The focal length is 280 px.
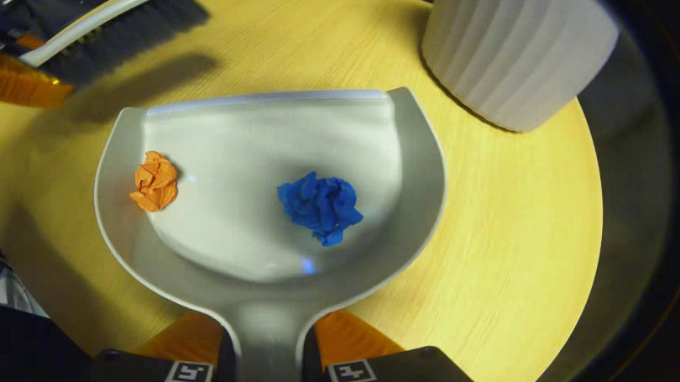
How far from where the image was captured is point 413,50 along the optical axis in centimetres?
25.6

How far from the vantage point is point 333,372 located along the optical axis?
0.233 ft

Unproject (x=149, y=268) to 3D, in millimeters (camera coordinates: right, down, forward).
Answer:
(-100, 51, 115)

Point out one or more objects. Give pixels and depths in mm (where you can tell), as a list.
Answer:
- bin (516, 54)
- dustpan (265, 264): 154 mm

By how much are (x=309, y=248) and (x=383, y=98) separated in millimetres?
131

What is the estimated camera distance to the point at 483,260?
169 mm

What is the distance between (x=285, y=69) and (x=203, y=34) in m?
0.136

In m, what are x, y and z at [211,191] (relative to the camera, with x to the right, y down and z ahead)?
(-0.084, 0.001, 0.163)

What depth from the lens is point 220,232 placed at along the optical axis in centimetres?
15.6

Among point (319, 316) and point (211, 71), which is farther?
point (211, 71)

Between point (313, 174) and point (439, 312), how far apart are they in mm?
134

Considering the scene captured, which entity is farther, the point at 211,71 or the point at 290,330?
the point at 211,71

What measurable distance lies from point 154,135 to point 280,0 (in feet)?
0.962

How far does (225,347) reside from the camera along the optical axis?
87mm

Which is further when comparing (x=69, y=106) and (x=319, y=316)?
(x=69, y=106)

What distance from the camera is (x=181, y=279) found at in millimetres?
124

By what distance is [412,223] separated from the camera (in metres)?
0.152

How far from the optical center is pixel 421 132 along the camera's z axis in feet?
0.550
